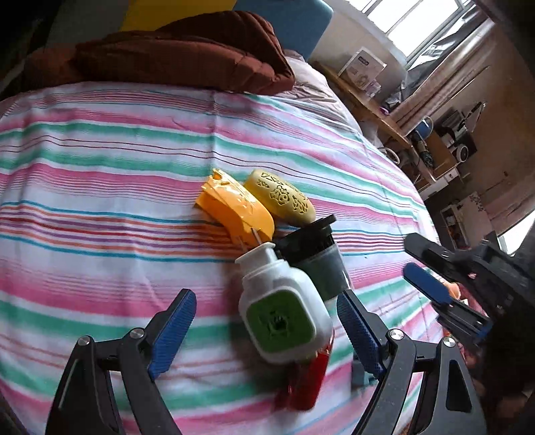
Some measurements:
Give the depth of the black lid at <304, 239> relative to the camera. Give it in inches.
around 5.5 in
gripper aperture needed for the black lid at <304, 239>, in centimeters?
around 2.1 cm
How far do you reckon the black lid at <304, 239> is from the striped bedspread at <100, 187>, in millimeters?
around 165 mm
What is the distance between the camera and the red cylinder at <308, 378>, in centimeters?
around 11.5 cm
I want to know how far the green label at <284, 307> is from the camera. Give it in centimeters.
around 11.2 cm
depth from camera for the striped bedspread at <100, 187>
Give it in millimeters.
around 121 mm
